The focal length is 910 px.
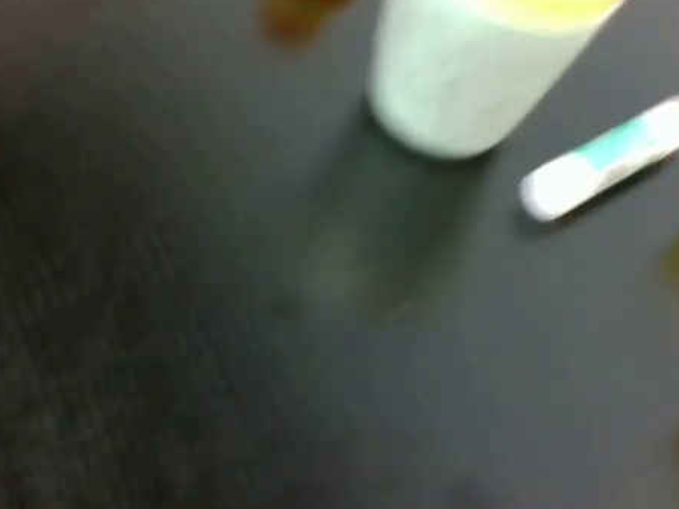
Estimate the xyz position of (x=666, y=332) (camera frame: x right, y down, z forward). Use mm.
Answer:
(117, 28, 324)

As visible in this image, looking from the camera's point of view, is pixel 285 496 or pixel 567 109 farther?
pixel 567 109

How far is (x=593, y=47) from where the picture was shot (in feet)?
1.29

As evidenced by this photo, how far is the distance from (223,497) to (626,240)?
178 mm

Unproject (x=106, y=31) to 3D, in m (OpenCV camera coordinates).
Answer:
(-0.086, -0.083, 0.346)

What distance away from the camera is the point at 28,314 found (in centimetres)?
28.3

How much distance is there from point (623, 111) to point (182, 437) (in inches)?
8.90

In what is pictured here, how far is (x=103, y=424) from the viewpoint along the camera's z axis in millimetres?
269

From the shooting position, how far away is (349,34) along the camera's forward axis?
0.37 meters

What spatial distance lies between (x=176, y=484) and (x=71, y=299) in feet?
0.22

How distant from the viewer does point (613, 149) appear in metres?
0.35

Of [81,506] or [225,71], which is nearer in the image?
[81,506]

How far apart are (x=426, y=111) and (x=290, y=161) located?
0.05 metres

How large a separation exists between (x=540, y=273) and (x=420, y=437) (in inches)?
3.13

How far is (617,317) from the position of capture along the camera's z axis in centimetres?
32.2

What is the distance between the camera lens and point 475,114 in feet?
1.06

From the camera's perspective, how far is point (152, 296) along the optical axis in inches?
11.56

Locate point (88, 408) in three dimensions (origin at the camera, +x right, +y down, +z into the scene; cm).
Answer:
(-7.3, 4.5, 27.1)

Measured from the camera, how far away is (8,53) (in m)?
0.33
